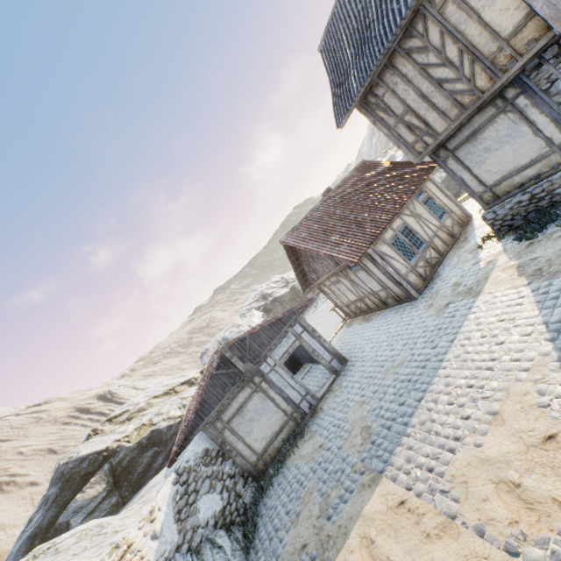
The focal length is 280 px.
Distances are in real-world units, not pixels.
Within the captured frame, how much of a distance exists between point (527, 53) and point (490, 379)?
7485 mm

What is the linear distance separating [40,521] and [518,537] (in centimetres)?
2458

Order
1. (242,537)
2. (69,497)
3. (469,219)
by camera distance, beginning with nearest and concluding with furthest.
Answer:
1. (242,537)
2. (469,219)
3. (69,497)

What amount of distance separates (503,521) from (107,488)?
2122cm

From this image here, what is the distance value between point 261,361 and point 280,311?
21081 mm

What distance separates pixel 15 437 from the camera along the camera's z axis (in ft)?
135

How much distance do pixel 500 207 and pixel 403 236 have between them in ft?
11.4

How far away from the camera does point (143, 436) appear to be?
63.8ft

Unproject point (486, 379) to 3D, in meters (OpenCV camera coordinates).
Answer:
(4.41, 2.12, 6.02)

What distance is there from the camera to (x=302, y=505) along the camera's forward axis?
7652mm

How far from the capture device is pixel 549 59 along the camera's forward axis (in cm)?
674

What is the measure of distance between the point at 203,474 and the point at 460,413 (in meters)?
8.06

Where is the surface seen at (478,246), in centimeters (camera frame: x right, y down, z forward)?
(739, -126, 1048)

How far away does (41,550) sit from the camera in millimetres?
10789

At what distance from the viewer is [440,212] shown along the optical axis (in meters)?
13.2

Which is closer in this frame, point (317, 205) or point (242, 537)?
point (242, 537)

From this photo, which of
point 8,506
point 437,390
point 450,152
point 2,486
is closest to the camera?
point 437,390

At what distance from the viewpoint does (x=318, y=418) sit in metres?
10.7

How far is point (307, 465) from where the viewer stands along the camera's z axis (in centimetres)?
890

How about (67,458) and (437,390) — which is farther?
(67,458)

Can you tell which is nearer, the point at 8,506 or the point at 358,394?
the point at 358,394

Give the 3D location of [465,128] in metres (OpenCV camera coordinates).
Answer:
(5.81, -4.79, 8.83)

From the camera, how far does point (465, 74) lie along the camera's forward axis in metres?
7.47
